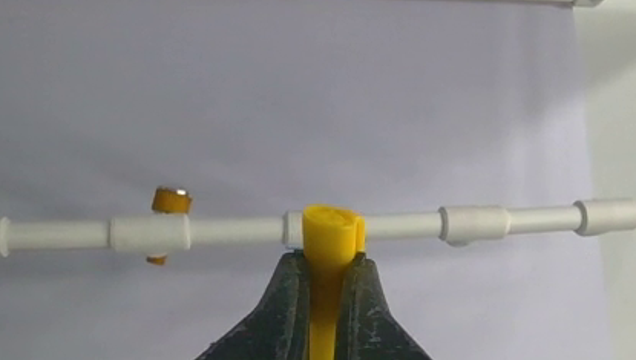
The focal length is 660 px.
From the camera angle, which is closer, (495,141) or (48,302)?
(48,302)

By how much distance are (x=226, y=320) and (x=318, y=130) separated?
0.269 meters

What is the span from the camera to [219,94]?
873mm

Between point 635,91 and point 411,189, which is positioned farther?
point 635,91

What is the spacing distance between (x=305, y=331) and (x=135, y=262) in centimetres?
74.0

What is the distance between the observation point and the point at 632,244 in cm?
93.3

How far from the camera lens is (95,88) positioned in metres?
0.854

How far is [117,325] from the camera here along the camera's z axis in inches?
30.65

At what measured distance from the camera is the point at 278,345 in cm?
9.2

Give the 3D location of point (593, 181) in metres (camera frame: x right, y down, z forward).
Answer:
(0.403, 0.002, 0.938)

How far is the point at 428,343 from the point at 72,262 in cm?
44.1

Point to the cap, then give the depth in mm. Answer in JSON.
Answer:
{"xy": [333, 241], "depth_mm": 135}

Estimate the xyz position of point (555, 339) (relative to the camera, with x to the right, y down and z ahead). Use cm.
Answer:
(31.5, 21.1, 85.2)

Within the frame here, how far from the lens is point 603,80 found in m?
0.972

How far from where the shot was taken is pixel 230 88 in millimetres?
877

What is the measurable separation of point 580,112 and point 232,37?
50.3cm

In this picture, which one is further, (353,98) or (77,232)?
(353,98)

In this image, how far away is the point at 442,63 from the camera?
0.923 metres
